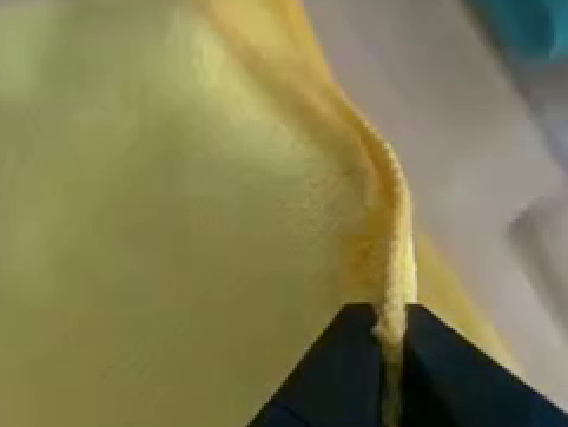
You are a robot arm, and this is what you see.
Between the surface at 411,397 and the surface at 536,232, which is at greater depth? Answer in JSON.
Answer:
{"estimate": "surface at 536,232"}
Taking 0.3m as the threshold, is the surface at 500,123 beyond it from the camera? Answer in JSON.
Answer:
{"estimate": false}
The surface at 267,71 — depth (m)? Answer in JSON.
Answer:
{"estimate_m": 0.192}
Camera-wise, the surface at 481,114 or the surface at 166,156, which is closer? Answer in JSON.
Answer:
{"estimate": "surface at 166,156"}
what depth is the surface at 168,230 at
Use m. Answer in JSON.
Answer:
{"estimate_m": 0.181}
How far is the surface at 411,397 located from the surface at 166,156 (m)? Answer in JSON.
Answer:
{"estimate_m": 0.113}
